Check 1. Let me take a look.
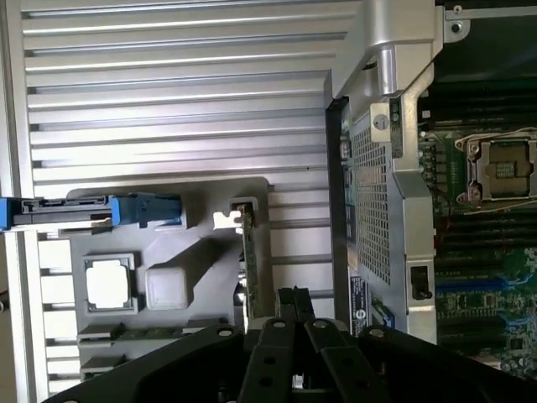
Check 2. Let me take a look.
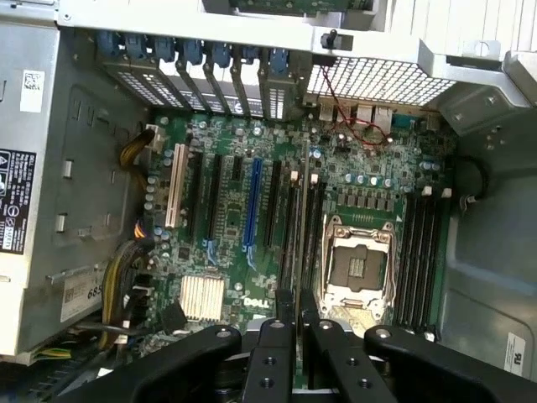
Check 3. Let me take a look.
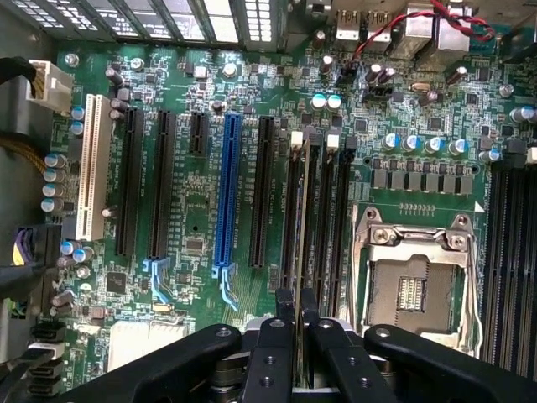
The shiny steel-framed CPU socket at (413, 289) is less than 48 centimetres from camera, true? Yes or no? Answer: yes
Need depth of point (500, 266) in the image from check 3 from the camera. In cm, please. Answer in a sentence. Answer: In camera coordinates, point (500, 266) in the image from check 3 has a depth of 19.9 centimetres.
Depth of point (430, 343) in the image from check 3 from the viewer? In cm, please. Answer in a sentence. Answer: Point (430, 343) in the image from check 3 has a depth from the camera of 9.7 centimetres.
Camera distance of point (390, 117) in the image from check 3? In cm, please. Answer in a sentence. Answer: The camera sees point (390, 117) in the image from check 3 at a depth of 20.2 centimetres.
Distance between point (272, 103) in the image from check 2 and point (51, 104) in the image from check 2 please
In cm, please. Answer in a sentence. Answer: The distance separating point (272, 103) in the image from check 2 and point (51, 104) in the image from check 2 is roughly 16.5 centimetres.
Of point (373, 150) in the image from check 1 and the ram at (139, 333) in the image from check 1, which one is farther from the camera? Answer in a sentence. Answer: Of the ram at (139, 333) in the image from check 1 and point (373, 150) in the image from check 1, the more remote from the camera is the ram at (139, 333) in the image from check 1.
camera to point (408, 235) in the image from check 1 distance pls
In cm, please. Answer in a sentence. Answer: From where the picture was taken, point (408, 235) in the image from check 1 is about 18.9 centimetres away.
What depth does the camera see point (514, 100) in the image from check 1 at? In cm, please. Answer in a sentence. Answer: The distance from the camera to point (514, 100) in the image from check 1 comes out to 33.0 centimetres.
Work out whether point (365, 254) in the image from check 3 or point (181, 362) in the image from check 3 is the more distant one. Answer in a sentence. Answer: Comparing point (181, 362) in the image from check 3 and point (365, 254) in the image from check 3, the more distant object is point (365, 254) in the image from check 3.
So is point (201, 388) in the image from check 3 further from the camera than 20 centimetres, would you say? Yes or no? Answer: no
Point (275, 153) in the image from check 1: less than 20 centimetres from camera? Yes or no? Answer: no
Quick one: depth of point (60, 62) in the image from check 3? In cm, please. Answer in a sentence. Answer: Measured from the camera, point (60, 62) in the image from check 3 is 20.5 centimetres away.
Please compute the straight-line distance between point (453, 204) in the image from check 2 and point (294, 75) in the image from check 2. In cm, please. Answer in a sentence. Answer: The 3D distance between point (453, 204) in the image from check 2 and point (294, 75) in the image from check 2 comes to 22.3 centimetres.
